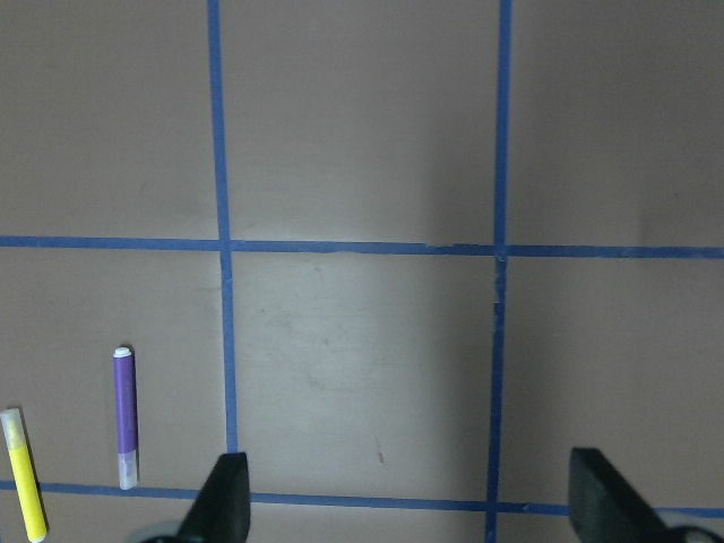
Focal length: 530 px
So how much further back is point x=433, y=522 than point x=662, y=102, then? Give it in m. 0.078 meters.
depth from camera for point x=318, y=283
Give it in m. 0.473 meters.
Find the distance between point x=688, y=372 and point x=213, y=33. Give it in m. 0.504 meters.
